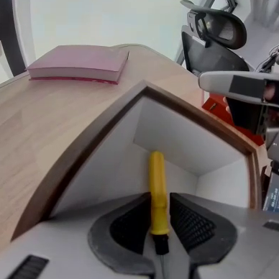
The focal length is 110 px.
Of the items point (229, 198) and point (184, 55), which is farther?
point (184, 55)

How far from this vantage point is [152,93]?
8.0cm

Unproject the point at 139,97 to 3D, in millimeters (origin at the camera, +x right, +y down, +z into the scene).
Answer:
(0, -32, 81)

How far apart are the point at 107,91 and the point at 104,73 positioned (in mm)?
39

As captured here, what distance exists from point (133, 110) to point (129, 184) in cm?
8.4

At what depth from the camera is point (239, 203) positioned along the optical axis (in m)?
0.055

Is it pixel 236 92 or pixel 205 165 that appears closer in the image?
pixel 236 92

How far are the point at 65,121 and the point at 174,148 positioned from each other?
171mm

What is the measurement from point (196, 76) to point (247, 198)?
1.437 feet

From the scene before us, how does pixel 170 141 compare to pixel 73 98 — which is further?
pixel 73 98

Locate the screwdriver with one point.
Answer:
(157, 194)

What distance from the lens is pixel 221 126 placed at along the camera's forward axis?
7.3 cm

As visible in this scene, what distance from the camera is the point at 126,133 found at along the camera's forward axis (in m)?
0.101

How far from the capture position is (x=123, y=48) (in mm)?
358

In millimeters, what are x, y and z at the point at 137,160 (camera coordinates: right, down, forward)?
(-3, 27, 138)

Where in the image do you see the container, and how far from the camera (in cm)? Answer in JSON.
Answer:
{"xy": [181, 144], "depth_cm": 10.7}

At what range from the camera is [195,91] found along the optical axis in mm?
282

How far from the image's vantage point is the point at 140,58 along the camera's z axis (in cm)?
32.8

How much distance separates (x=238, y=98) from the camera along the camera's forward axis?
8.2cm
